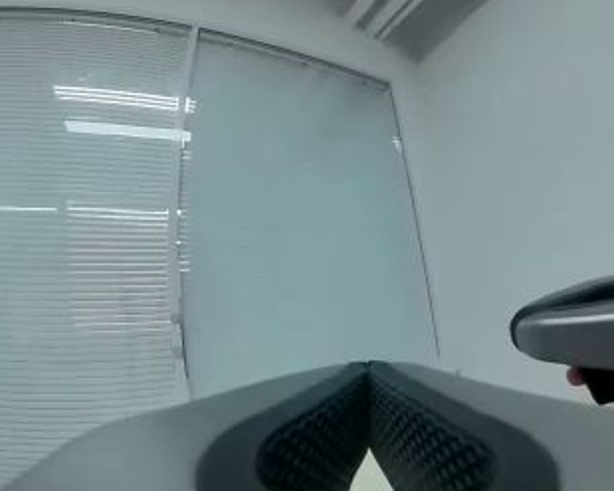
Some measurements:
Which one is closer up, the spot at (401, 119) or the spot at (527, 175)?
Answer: The spot at (527, 175).
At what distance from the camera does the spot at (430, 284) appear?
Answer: Around 1.39 meters.
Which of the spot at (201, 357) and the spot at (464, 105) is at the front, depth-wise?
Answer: The spot at (201, 357).
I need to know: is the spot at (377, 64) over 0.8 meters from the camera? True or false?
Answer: True.
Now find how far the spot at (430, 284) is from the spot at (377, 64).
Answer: Around 1.31 meters.
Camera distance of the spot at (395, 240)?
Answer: Around 1.37 meters.
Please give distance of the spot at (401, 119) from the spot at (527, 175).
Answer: Around 0.77 meters.
